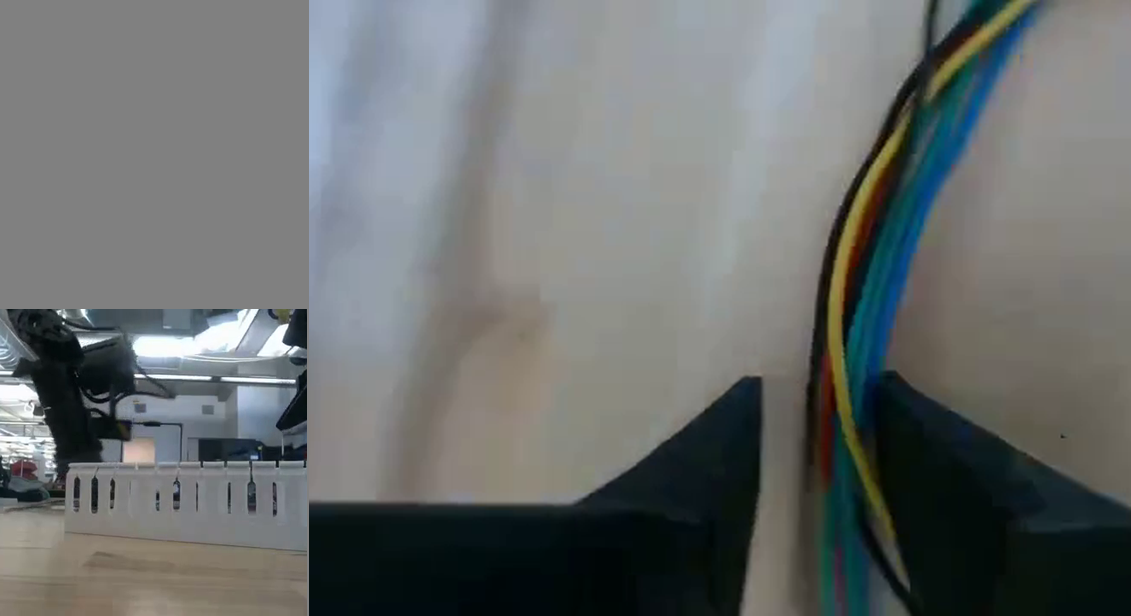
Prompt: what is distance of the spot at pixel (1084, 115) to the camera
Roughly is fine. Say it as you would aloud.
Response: Seventy-eight millimetres.

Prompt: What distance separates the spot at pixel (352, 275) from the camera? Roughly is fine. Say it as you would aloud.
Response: One hundred forty-nine millimetres.

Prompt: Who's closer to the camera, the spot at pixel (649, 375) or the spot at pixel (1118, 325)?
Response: The spot at pixel (1118, 325).

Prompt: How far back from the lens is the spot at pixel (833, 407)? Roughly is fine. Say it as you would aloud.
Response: Ninety-five millimetres.

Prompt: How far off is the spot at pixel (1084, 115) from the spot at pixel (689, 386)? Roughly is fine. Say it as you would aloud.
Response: Seventy-nine millimetres.

